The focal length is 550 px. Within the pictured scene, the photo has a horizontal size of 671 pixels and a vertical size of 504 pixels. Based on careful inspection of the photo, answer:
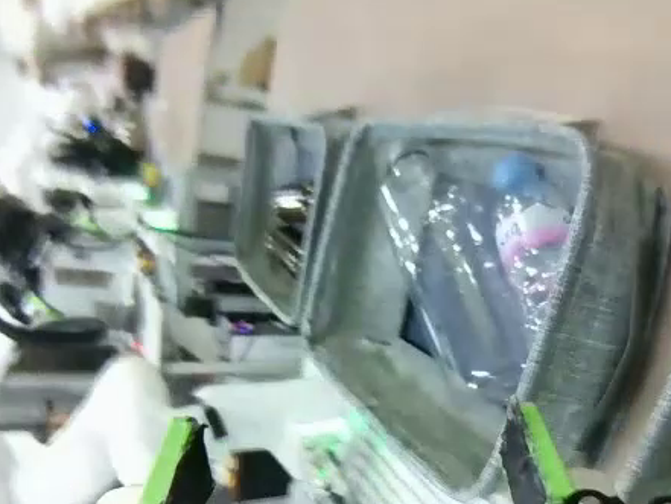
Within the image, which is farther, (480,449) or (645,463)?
(480,449)

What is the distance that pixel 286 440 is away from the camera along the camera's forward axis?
90.2 centimetres

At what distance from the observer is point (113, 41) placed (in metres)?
4.303

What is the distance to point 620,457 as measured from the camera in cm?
32.0

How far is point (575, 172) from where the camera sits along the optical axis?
362 millimetres

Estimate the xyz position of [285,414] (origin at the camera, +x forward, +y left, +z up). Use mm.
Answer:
(891, 84, -269)

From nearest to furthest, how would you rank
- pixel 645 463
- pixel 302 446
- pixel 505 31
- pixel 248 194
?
1. pixel 645 463
2. pixel 505 31
3. pixel 248 194
4. pixel 302 446

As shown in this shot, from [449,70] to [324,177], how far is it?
0.167 m

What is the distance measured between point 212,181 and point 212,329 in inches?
27.21

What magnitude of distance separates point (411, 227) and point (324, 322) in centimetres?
12.3

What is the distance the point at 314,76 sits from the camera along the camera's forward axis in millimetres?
797

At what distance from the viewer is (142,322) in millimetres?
2483

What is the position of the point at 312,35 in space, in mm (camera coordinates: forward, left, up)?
(811, 35, 332)

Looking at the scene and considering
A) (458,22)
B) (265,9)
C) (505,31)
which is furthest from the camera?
(265,9)

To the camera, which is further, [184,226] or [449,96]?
[184,226]

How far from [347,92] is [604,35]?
1.293 ft

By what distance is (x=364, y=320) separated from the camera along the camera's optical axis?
0.548m

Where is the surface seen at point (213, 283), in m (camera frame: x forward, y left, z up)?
(2.365, 0.527, -0.135)

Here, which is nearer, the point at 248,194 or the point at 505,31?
the point at 505,31

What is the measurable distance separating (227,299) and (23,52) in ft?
11.685

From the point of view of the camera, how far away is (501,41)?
45.2cm

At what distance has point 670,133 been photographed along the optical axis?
1.004 ft

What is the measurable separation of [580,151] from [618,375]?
0.132 metres
